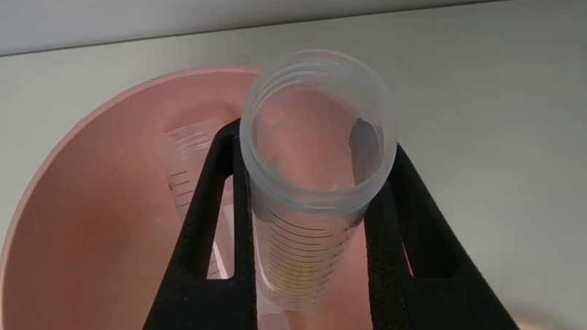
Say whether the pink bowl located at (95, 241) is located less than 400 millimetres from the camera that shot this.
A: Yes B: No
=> A: Yes
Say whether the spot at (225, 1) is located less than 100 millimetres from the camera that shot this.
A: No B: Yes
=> A: No
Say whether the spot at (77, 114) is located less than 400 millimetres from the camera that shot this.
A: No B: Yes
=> B: Yes
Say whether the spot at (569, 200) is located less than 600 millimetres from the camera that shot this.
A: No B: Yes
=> B: Yes
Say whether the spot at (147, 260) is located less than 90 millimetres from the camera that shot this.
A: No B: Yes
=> A: No
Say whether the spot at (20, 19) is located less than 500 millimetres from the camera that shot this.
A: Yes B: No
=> A: Yes
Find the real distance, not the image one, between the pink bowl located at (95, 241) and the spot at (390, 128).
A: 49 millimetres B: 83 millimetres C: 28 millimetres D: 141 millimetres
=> D: 141 millimetres
